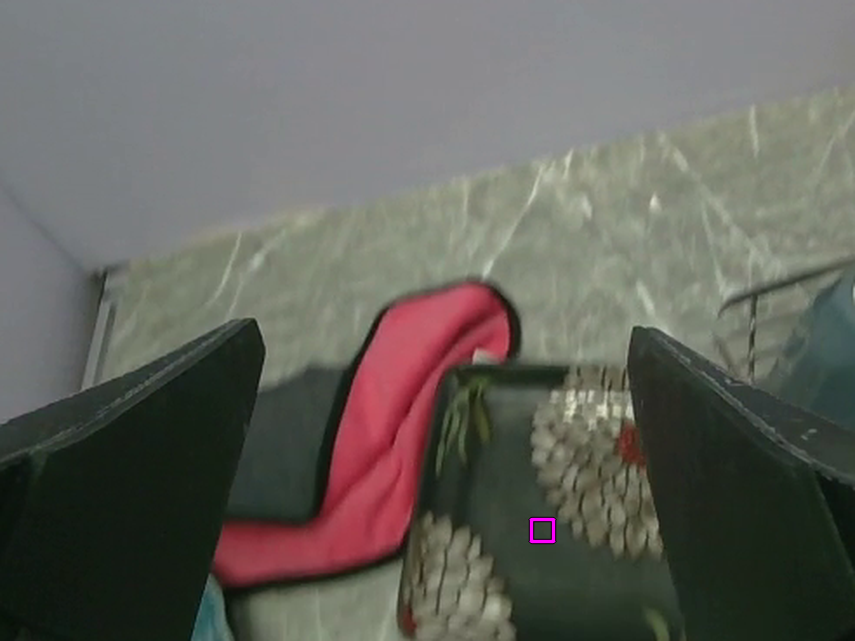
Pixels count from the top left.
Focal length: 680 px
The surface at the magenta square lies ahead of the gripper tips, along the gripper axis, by 62 millimeters.
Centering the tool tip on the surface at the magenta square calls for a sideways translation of 52 millimeters to the right.
